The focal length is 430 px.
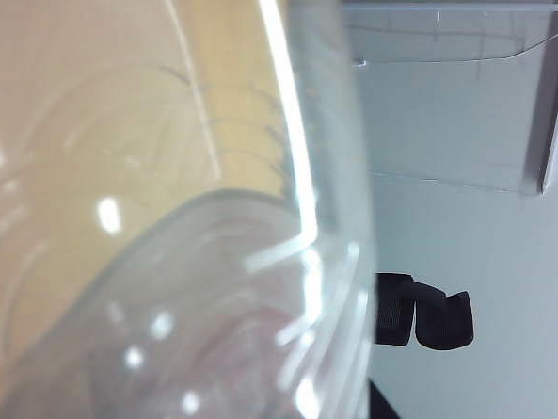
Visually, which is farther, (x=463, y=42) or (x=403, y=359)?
(x=403, y=359)

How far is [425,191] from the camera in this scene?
1594 millimetres

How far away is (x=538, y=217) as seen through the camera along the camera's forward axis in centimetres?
146.0

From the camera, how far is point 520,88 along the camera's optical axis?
1.39 metres

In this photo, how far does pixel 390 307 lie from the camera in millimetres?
1232

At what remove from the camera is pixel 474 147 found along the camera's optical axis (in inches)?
58.74

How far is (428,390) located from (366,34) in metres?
1.42

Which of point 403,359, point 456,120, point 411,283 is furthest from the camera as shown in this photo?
point 403,359

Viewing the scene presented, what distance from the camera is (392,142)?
1.60 meters

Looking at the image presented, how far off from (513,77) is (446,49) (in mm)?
236

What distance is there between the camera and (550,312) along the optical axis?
1521 millimetres

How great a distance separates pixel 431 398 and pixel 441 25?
4.708 feet

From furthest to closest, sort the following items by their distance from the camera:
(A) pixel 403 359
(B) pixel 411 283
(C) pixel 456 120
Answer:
(A) pixel 403 359, (C) pixel 456 120, (B) pixel 411 283

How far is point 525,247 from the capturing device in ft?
4.92

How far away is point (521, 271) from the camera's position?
4.999ft

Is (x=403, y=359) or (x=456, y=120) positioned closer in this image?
(x=456, y=120)

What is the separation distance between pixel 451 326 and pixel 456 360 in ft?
1.99

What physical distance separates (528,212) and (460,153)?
0.30 m

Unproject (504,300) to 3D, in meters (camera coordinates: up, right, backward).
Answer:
(-0.333, 0.825, -1.570)

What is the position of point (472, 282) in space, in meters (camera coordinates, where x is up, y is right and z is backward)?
(-0.270, 0.721, -1.598)

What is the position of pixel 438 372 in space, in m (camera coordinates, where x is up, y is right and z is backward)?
(-0.655, 0.640, -1.731)

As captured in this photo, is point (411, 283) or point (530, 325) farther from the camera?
point (530, 325)

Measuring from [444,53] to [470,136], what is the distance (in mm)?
299
